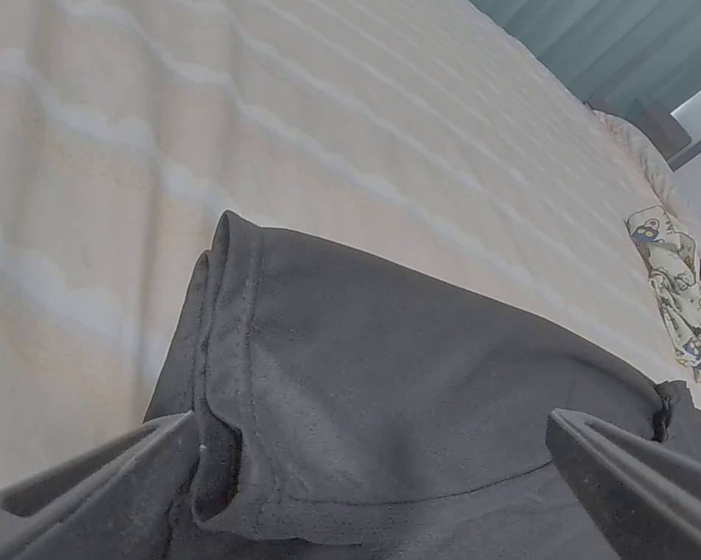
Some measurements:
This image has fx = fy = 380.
Does the spot at (683,128) fall at a range of less than 600 millimeters from the camera?
Nope
Next: the spot at (44,293) or the spot at (601,303), which is closer to the camera?
The spot at (44,293)
Tell me if the spot at (150,387) is farther away than the spot at (668,105).
Nope
How far into the scene is the spot at (103,170), counting from the camera? (in millimeters)
About 140 millimeters
I want to know how far the spot at (683,128) is from the spot at (601,303). (in millimeters)
About 1687 millimeters
Distance of the spot at (44,293) relative to the spot at (150,387)? (in millimeters)
About 49 millimeters
Distance from camera to the spot at (636,223): does it exceed 880 millimeters?
Nope
Not the pixel distance, the real one: how far is the spot at (103,170) from the spot at (668,105)? (in millimeters)
About 2199 millimeters
